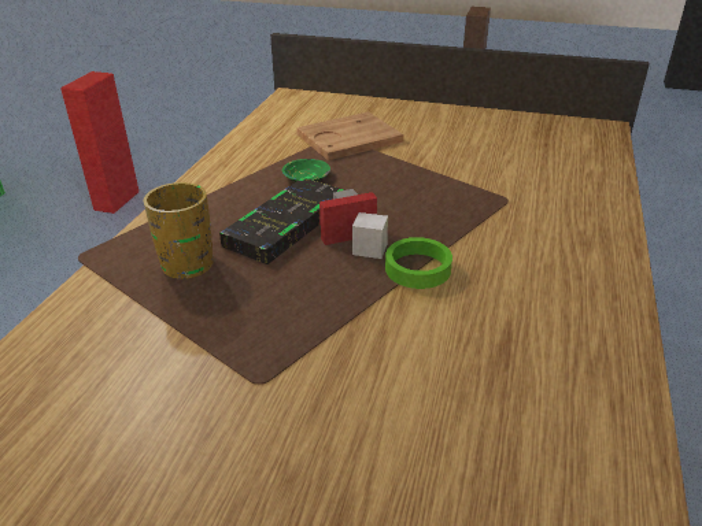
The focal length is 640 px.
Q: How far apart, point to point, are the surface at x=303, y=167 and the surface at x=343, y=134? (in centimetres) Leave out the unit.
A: 14.4
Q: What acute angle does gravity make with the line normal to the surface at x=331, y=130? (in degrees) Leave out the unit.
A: 4
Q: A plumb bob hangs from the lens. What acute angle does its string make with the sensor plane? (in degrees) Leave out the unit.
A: 35
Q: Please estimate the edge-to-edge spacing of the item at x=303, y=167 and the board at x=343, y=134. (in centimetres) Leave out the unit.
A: 3.5
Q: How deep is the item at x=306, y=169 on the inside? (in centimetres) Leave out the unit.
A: 1.3
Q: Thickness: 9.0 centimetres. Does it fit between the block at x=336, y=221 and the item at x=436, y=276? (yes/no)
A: No
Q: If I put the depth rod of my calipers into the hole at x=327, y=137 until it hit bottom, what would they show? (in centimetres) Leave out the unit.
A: 0.4
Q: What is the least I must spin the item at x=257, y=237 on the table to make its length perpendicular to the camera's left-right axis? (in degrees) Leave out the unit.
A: 33
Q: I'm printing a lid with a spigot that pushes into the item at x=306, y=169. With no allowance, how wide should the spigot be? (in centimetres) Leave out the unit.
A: 7.7
